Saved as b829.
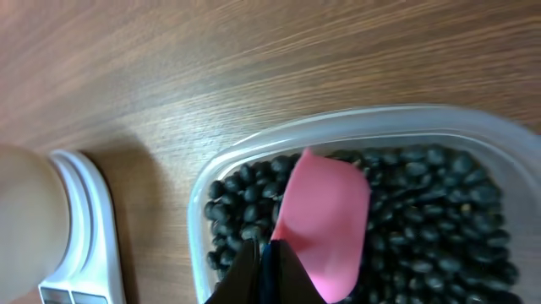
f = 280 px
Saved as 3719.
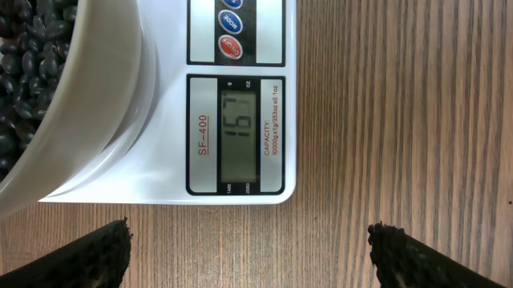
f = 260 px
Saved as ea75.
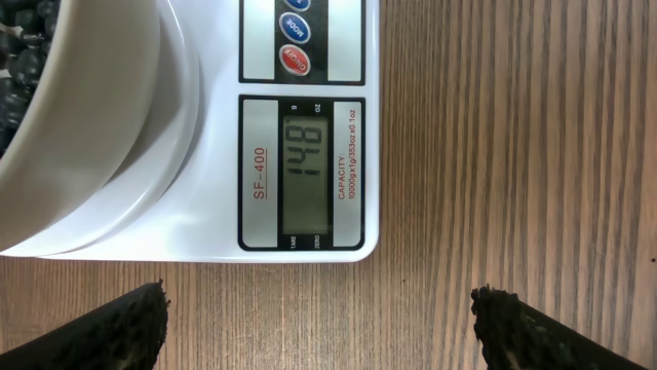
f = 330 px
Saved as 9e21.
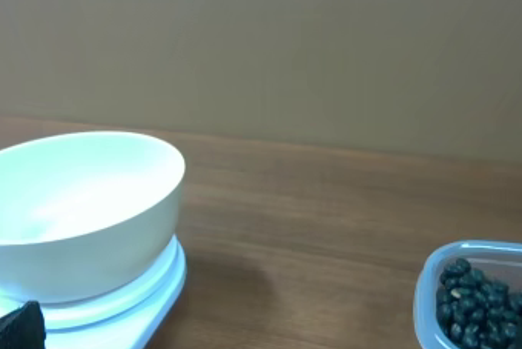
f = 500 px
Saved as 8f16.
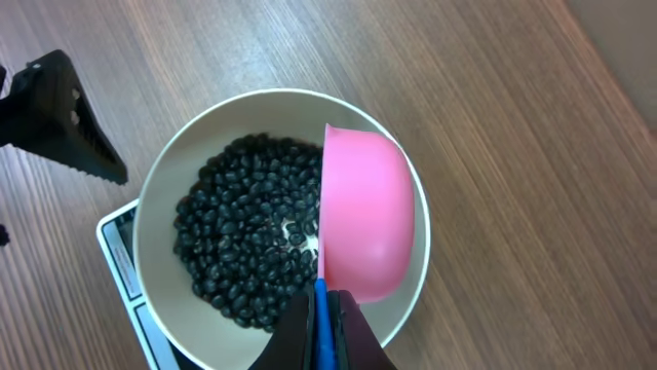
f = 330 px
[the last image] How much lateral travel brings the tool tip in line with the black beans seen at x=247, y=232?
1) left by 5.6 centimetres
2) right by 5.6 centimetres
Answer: 1)
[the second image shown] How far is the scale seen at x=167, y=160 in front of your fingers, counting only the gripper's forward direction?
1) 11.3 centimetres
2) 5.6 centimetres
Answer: 2)
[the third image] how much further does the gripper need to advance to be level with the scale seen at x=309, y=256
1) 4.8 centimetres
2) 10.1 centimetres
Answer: 1)
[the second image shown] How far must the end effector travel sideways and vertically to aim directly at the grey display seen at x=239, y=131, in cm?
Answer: left by 1.0 centimetres, up by 1.4 centimetres
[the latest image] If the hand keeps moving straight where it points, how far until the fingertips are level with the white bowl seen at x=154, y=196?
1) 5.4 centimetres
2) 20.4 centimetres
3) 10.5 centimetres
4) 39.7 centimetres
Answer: 3)
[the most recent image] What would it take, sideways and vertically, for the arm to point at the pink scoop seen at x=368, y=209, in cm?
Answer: right by 1.6 centimetres, up by 1.2 centimetres
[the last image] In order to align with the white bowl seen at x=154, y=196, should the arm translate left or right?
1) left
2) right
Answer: 1)
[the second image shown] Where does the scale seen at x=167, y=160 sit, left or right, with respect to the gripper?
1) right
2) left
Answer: 2)
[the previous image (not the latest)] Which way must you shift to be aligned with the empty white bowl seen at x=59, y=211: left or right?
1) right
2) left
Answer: 2)
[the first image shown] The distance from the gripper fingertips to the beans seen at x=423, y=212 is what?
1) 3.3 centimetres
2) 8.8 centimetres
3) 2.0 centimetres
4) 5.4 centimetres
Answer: 2)
